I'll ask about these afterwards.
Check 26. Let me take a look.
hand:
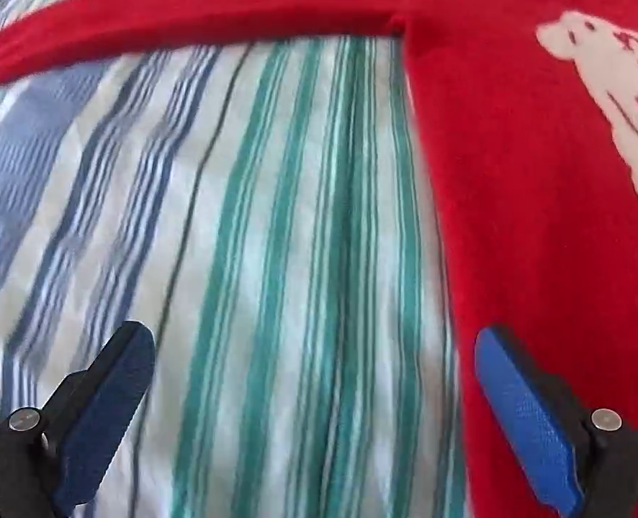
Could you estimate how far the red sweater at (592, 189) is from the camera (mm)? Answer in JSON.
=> {"value_mm": 178}
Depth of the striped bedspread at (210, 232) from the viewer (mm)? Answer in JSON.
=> {"value_mm": 167}
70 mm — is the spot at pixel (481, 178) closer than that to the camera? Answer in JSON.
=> {"value": false}
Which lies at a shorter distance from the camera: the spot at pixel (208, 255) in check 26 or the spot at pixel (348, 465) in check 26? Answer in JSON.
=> {"value": "spot at pixel (348, 465) in check 26"}
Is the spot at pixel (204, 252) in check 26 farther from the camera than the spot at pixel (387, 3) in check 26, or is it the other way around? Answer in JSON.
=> {"value": "spot at pixel (387, 3) in check 26"}
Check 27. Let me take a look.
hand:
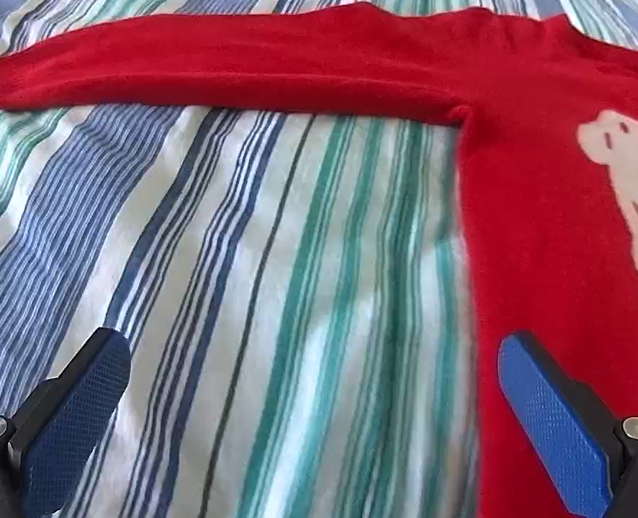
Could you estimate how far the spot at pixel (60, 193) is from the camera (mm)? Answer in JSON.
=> {"value_mm": 184}
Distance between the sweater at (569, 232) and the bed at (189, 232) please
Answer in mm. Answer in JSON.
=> {"value_mm": 197}
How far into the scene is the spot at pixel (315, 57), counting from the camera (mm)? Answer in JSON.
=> {"value_mm": 262}
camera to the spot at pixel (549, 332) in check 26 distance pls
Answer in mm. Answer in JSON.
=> {"value_mm": 147}
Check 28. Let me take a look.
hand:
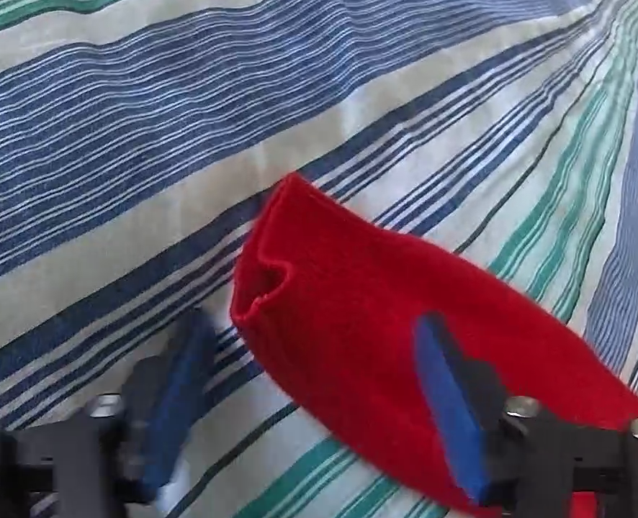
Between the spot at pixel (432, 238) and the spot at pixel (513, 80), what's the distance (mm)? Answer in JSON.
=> {"value_mm": 135}
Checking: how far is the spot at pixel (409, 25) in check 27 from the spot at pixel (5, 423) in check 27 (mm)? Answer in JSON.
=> {"value_mm": 337}
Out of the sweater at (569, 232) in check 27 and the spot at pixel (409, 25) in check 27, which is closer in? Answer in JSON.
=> {"value": "sweater at (569, 232) in check 27"}
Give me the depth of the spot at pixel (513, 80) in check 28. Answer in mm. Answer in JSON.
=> {"value_mm": 221}
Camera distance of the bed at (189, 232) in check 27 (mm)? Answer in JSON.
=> {"value_mm": 189}
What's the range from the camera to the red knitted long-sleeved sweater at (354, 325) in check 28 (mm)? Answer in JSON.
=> {"value_mm": 125}
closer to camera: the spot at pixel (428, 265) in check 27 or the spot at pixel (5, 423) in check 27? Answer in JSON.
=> {"value": "spot at pixel (5, 423) in check 27"}
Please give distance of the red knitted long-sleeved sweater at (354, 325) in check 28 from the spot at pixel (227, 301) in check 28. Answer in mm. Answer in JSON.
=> {"value_mm": 37}
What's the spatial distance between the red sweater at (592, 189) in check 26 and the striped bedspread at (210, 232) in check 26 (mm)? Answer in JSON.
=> {"value_mm": 171}
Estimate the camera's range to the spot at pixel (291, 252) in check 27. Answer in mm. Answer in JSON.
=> {"value_mm": 193}
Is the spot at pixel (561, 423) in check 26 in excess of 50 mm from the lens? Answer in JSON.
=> {"value": true}
